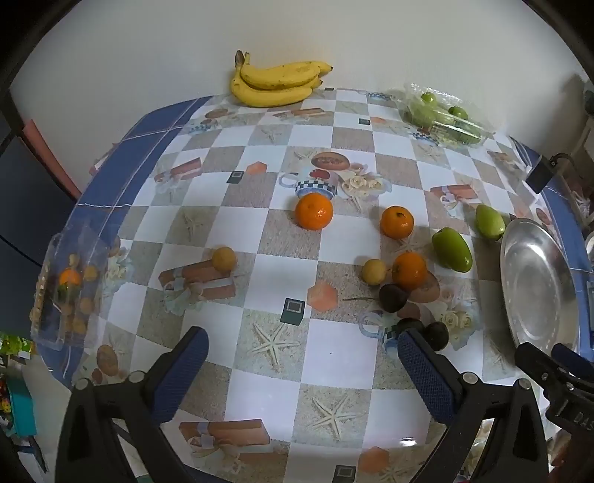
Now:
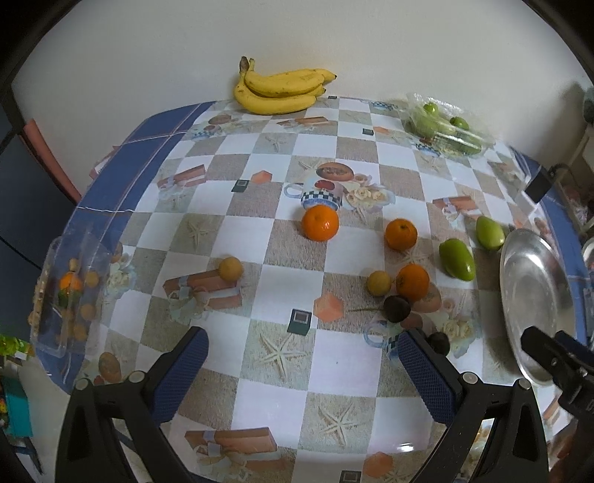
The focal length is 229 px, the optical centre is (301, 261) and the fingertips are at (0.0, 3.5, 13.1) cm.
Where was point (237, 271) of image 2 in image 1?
[231, 261]
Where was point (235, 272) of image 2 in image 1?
[228, 262]
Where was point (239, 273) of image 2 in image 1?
[233, 263]
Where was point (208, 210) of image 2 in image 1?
[203, 201]
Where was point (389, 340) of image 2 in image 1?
[385, 331]
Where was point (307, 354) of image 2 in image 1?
[301, 344]
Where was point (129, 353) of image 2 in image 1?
[125, 345]
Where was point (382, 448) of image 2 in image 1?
[379, 443]
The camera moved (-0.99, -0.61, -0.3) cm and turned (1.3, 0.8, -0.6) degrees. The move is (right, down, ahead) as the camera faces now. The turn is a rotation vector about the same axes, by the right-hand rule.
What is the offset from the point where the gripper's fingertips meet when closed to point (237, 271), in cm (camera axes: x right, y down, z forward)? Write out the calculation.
Match in image 1: (231, 261)
Lens distortion: too large to triangulate
Depth ≈ 22.7 cm
Right of the camera ≈ -6.5 cm
Down from the camera ≈ 1.0 cm
From the fingertips = (right, down, depth) − fingertips = (-6.5, 1.0, 22.7) − (0.0, 3.5, 13.1) = (-6.5, -2.5, 9.6) cm
Would closing now pinch that exact spot? no
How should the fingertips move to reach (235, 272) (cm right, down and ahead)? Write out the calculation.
Match in image 1: (228, 262)
Lens distortion: small
Corrected for the turn = (228, 262) rotated by (-1.3, -0.8, 0.6) degrees = (224, 266)
Shift in x = 224 − 235 = -11 px
Pixels from centre = 224 − 301 = -77 px
Depth = (focal length × move right − pixels from centre × move ahead) ÷ shift = (229 × (-0.99) − (-77) × (-0.3)) ÷ (-11) = (-226.71 − 23.1) ÷ (-11) = -249.81 ÷ (-11) = 22.7 cm
Right of the camera ≈ -6.8 cm
Down from the camera ≈ 1.1 cm
From the fingertips = (right, down, depth) − fingertips = (-6.8, 1.1, 22.7) − (0.0, 3.5, 13.1) = (-6.8, -2.4, 9.6) cm
Would closing now pinch that exact spot? no
